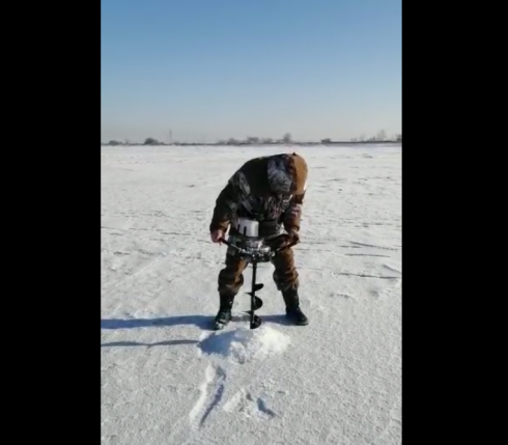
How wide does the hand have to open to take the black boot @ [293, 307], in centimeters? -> 10.5 centimeters
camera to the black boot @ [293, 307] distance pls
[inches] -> 188.2 inches
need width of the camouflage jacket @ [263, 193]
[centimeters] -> 55.0 centimeters
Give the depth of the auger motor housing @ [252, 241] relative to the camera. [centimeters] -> 452.7 centimeters
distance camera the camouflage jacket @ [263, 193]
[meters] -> 4.444 meters
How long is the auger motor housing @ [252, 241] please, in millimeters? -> 352 millimeters
